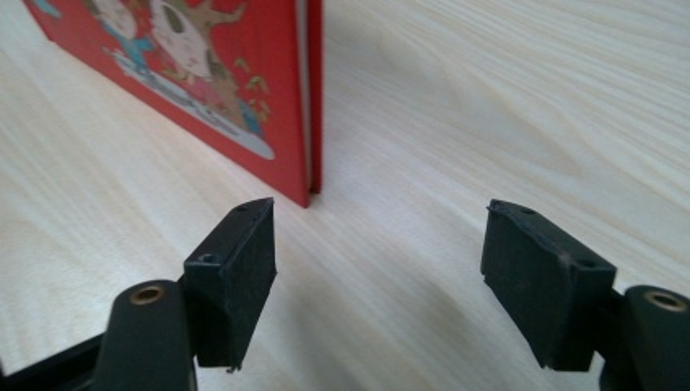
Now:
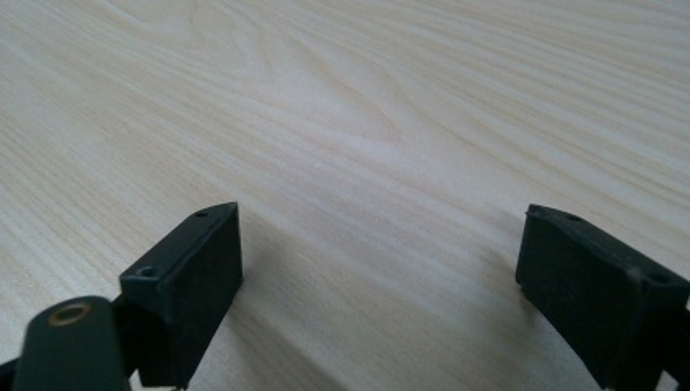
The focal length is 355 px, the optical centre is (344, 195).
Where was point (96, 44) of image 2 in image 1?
hidden
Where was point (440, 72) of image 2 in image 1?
[606, 118]
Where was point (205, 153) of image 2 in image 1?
[412, 166]
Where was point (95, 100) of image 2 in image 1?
hidden
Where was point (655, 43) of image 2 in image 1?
out of view
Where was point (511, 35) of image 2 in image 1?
[669, 90]
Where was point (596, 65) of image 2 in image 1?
out of view
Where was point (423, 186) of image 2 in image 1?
[607, 217]
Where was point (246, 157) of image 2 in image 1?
[448, 173]
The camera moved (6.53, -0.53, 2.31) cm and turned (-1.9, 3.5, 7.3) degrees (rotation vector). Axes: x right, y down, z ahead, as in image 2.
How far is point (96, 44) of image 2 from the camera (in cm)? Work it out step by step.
In image 1: hidden, so can't triangulate
Depth ~ 15.1 cm
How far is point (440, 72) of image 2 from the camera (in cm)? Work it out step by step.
In image 1: (606, 118)
Lens distortion: small
Without the rotation = (606, 118) rotated by (1.9, -3.5, -7.3) degrees = (564, 79)
Disparity in x = 564 - 440 = 124 px
Pixels from centre = 564 - 344 = 220 px
Depth = (focal length * move right - pixels from centre * move ahead) / disparity = (355 * 6.53 - 220 * 2.31) / 124 = (2318.15 - 508.2) / 124 = 1809.95 / 124 = 14.6 cm
